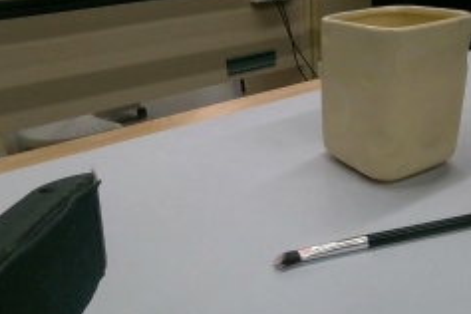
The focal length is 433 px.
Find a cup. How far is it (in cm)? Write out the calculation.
Location: (394, 92)
Opposite edges: (322, 87), (463, 99)
Size in pixels = sqrt((463 - 322)^2 + (99 - 87)^2) = 142 px
Physical size ≈ 9.7 cm
Depth = focal length * physical size / size in pixels = 433 * 9.7 / 142 = 29.6 cm
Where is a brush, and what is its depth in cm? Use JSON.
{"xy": [396, 235], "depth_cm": 25.0}
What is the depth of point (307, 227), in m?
0.270
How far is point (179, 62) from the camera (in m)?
1.492
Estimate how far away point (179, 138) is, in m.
0.413
